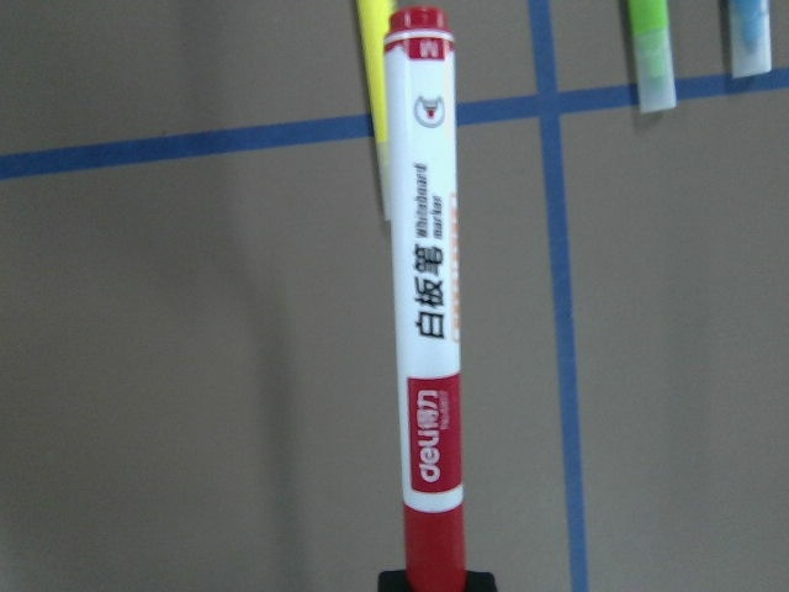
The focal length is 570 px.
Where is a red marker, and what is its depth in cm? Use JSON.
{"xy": [421, 42], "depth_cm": 11.3}
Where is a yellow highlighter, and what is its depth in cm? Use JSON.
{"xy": [374, 61], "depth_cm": 24.0}
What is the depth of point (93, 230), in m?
0.246
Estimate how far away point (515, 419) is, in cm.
29.1
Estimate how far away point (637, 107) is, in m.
0.263
